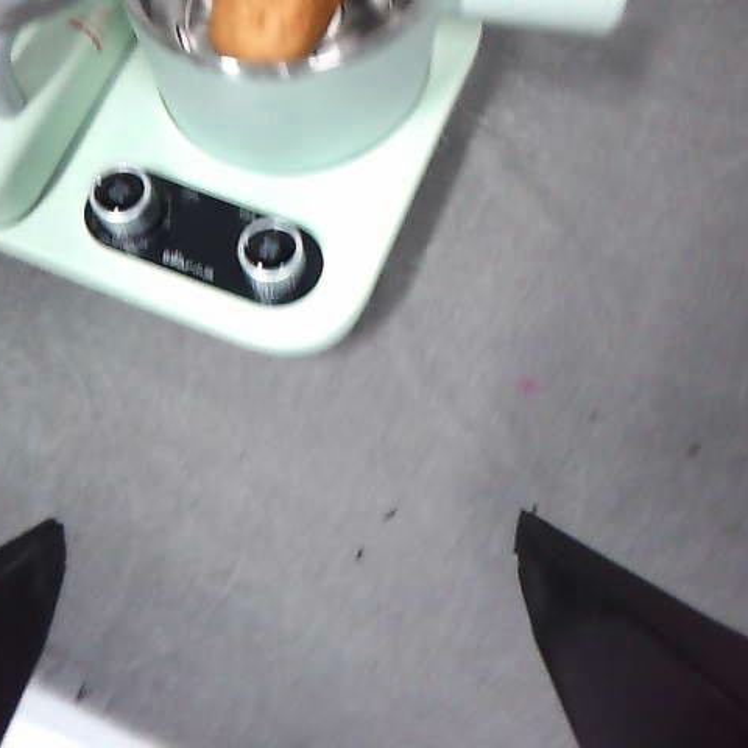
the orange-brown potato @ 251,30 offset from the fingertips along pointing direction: 0.251 meters
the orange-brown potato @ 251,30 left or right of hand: Left
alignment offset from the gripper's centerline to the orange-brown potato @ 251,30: Left 0.018 meters; up 0.101 meters
